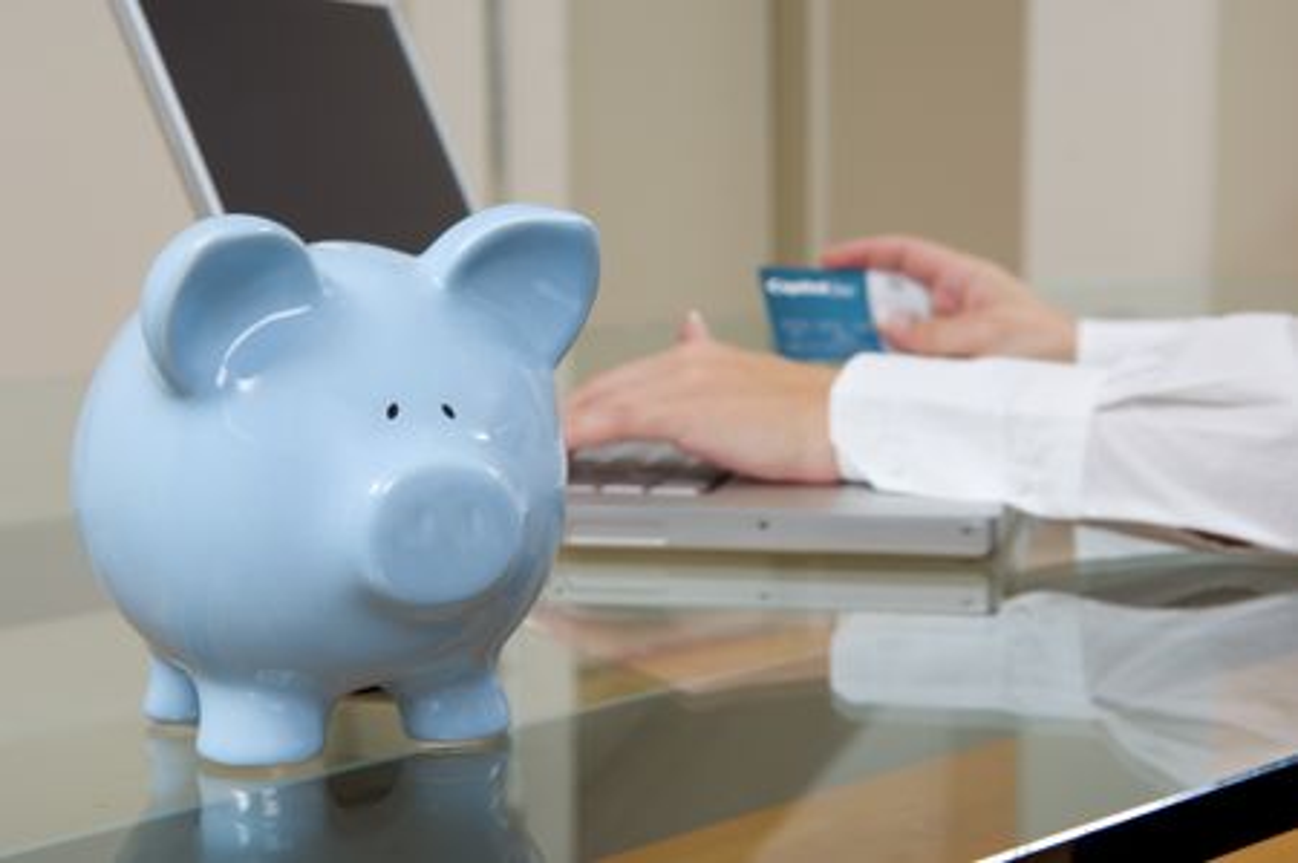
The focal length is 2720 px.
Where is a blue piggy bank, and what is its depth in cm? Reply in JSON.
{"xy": [333, 471], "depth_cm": 77.3}
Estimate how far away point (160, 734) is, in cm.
84.1
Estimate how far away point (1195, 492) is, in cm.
110.5
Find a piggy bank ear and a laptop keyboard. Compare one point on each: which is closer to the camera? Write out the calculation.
Piggy bank ear: pixel (223, 298), depth ≈ 77.5 cm
Laptop keyboard: pixel (641, 471), depth ≈ 117.8 cm
Compare the depths: 77.5 < 117.8
Closer: piggy bank ear
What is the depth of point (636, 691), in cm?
89.4
